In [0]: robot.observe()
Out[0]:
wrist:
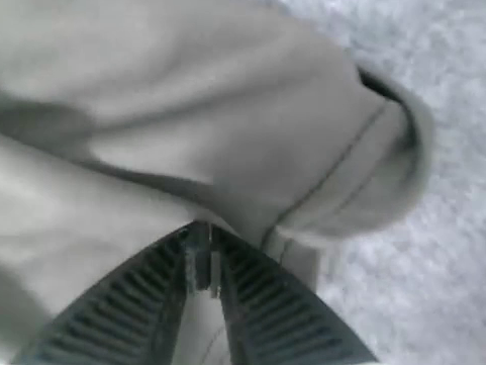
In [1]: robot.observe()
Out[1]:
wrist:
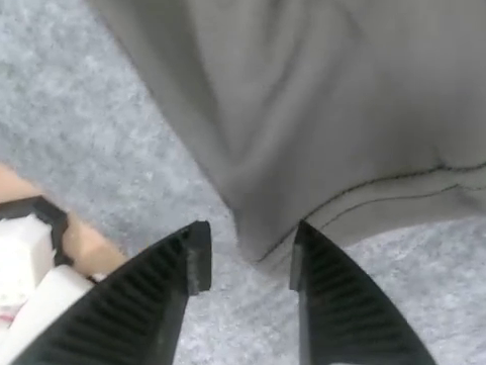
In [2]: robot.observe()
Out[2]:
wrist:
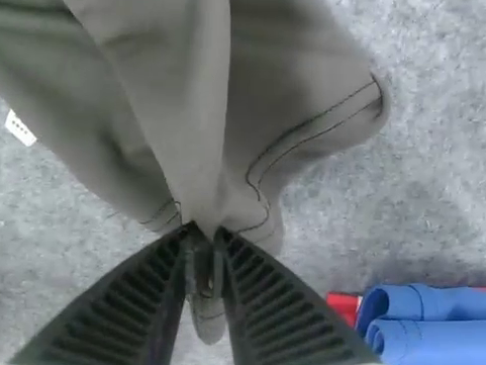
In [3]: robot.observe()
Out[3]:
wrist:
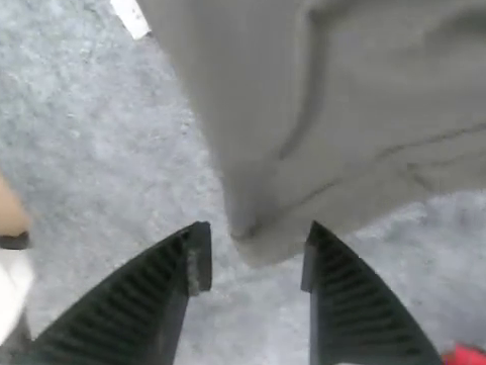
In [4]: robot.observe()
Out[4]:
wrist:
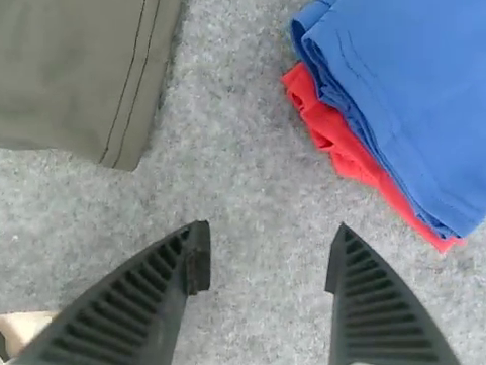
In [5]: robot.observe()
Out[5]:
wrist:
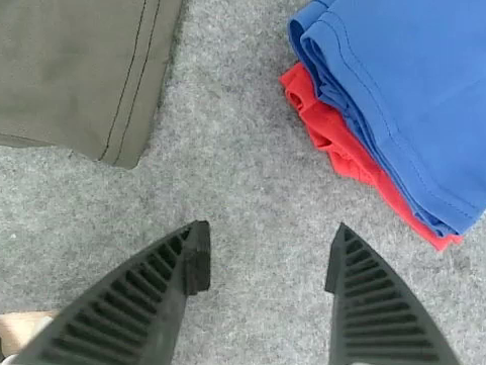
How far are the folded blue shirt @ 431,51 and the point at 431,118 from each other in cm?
~4 cm
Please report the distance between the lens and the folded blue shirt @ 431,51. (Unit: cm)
~25 cm
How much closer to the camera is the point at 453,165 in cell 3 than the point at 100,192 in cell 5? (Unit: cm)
10 cm
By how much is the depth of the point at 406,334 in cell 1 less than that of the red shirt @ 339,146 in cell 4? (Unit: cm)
16 cm
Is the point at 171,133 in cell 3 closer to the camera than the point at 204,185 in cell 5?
yes
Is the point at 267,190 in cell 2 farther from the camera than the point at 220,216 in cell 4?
no
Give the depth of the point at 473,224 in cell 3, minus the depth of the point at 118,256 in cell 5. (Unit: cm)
-10 cm
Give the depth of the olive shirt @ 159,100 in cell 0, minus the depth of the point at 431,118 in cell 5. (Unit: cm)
-14 cm
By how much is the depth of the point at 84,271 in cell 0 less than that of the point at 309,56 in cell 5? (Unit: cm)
8 cm
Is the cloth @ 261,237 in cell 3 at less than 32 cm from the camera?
yes
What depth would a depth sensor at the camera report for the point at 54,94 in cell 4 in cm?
~24 cm
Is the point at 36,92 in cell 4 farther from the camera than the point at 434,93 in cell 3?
yes
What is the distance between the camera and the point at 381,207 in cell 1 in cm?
~15 cm
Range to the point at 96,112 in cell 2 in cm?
~18 cm
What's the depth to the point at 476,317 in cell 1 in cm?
~16 cm
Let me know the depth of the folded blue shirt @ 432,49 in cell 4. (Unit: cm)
~24 cm
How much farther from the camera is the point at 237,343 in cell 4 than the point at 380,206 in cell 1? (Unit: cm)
12 cm
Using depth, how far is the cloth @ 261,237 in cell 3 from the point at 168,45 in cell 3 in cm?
~7 cm
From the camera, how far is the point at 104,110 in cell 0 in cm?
~12 cm
